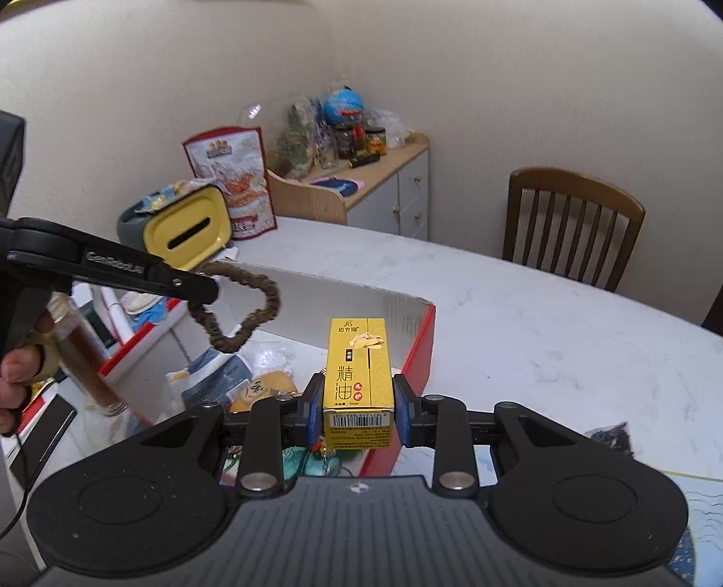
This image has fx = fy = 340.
The distance from the camera to the white tabletop near column 543, row 335 is 397 mm.
Measured from the camera, the yellow carton near column 359, row 367 is 141 mm away.
The range from the camera to the spot at column 482, row 335 is 409 mm.
In this image, the depth of the spot at column 384, row 101 is roughly 1028 mm.
The camera is separated from the spot at column 479, row 107 by 899 mm.
From the lens, the spot at column 385, row 267 is about 540 mm away.
The picture puts the spot at column 532, row 448 at a depth of 64 mm.
The spot at column 144, row 126 appears at a camera distance of 529 mm.
